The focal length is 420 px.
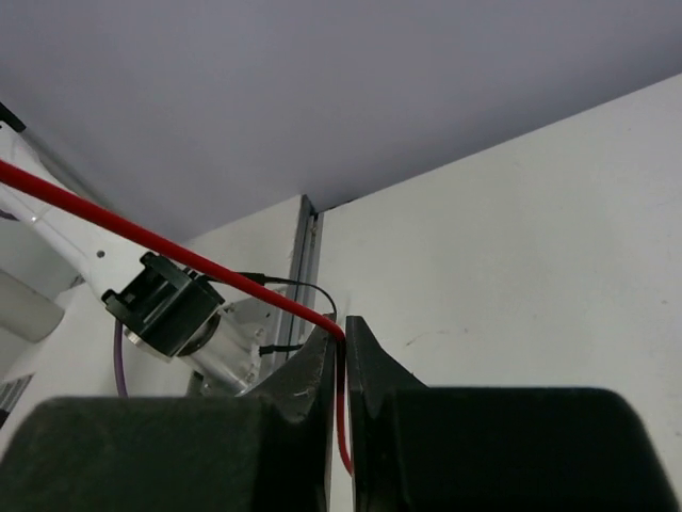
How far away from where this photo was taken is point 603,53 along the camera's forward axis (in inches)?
19.50

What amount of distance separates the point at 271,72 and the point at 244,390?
389mm

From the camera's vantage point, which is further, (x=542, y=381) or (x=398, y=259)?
(x=398, y=259)

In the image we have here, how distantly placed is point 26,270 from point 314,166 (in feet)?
2.745

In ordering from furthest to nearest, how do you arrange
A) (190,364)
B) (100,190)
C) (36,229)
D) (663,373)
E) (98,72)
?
(100,190) → (98,72) → (190,364) → (36,229) → (663,373)

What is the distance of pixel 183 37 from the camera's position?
509mm

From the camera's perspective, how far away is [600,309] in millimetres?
337

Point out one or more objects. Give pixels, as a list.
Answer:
- thin red cable (160, 240)

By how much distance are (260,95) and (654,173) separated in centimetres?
46.0

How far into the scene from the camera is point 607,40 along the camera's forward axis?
0.485m

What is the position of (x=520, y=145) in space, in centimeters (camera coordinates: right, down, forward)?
(21.6, -14.1, 51.7)

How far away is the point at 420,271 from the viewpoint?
458 millimetres

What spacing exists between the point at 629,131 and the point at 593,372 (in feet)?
0.949

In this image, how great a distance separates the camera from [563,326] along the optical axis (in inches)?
13.47

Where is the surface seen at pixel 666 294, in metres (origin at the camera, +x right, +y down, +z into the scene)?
(0.248, 0.028, 0.320)

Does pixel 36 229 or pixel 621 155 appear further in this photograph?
pixel 621 155

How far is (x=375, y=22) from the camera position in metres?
0.487

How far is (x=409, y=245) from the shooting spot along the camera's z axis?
492mm
